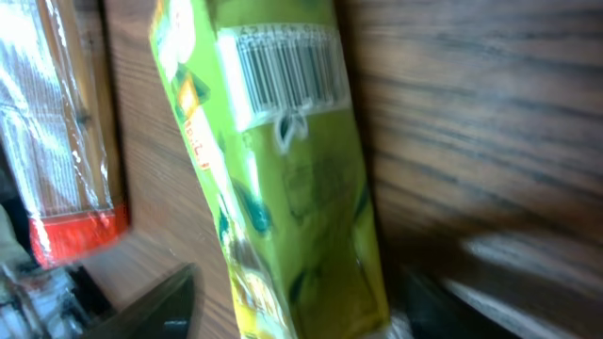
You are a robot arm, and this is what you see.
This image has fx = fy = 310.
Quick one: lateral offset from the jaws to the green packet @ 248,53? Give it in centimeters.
1.2 centimeters to the left.
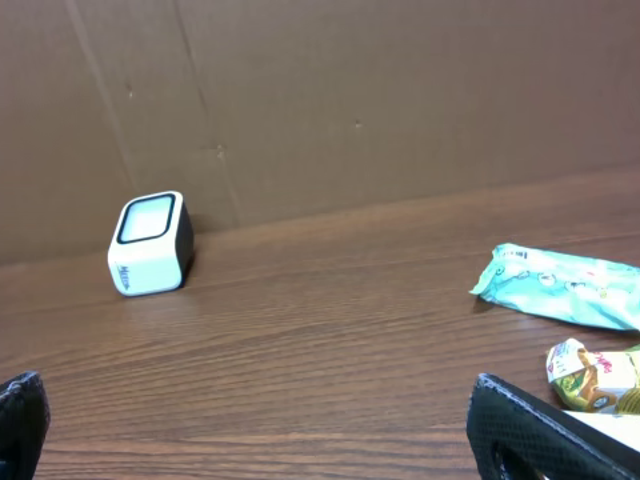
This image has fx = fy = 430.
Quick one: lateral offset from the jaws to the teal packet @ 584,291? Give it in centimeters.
24.3 centimeters to the right.
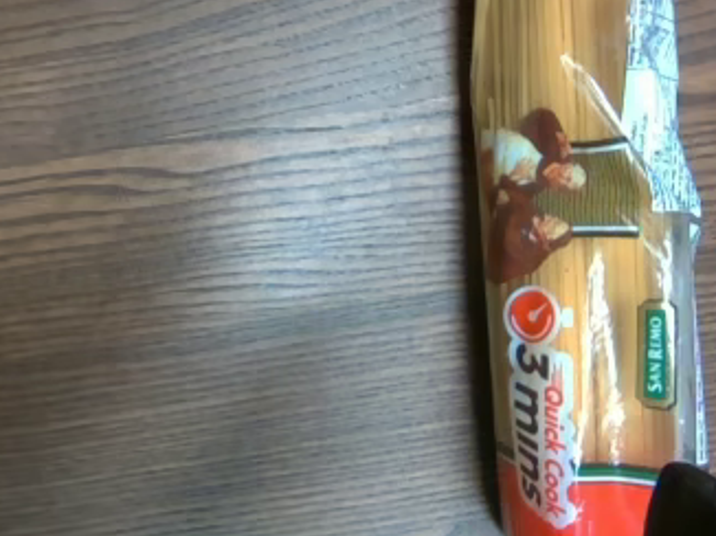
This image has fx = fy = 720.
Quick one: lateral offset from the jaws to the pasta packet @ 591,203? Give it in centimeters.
10.4 centimeters to the right.
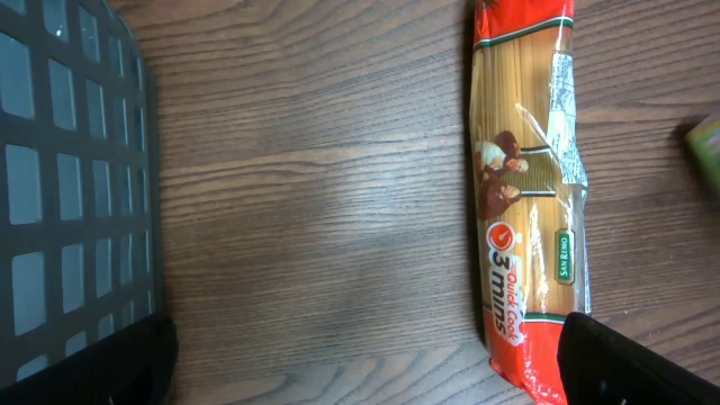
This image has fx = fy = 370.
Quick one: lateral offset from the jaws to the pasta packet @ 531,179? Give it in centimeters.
10.5 centimeters to the right.
